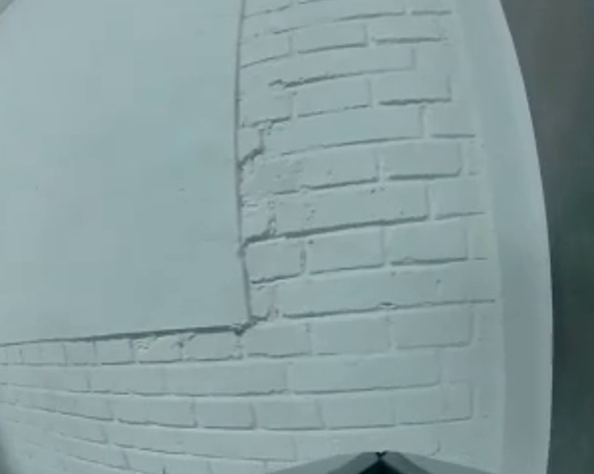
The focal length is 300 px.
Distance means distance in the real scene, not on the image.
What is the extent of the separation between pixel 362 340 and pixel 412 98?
1.247ft

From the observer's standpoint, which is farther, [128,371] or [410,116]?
[128,371]

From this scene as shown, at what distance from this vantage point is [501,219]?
0.37 meters

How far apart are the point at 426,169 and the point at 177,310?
447mm

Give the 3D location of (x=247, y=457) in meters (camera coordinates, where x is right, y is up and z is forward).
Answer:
(-0.106, -0.360, 0.433)

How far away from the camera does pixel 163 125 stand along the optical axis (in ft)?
1.84

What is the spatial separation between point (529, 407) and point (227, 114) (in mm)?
681

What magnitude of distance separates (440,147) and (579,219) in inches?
8.76

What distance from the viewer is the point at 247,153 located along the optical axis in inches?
19.79

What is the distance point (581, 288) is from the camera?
0.25 m

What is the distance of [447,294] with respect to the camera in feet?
1.26

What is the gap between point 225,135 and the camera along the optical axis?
519 mm

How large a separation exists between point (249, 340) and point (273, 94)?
394mm

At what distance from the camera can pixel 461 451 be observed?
33.3 centimetres

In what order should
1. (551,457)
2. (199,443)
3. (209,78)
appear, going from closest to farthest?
(551,457), (199,443), (209,78)

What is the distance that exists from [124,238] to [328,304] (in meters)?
0.39

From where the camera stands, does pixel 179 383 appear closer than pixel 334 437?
No

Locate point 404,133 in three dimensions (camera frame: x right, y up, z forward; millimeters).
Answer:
(152, 161, 439)

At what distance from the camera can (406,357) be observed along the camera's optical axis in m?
0.39

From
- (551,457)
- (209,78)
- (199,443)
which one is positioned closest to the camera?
(551,457)

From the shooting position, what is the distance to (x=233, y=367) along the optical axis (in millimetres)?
460

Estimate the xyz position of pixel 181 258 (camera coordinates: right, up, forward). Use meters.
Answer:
(-0.189, -0.030, 0.508)

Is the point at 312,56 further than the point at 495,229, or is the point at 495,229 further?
the point at 312,56
